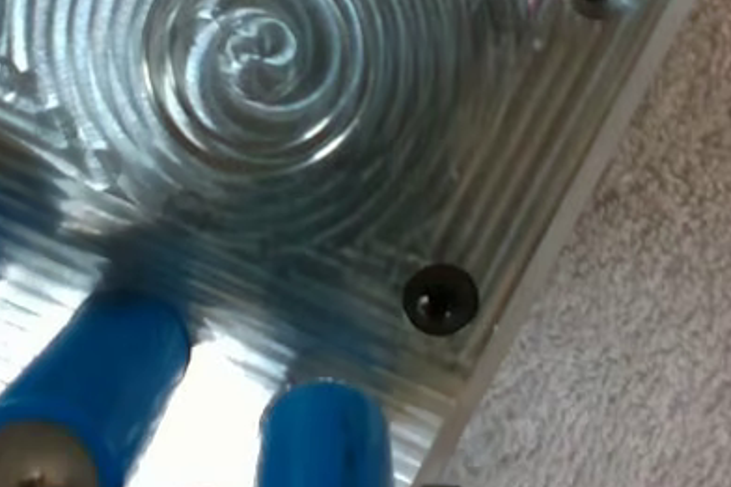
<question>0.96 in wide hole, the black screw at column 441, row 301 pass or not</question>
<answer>yes</answer>
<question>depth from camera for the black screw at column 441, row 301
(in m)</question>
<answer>0.160 m</answer>
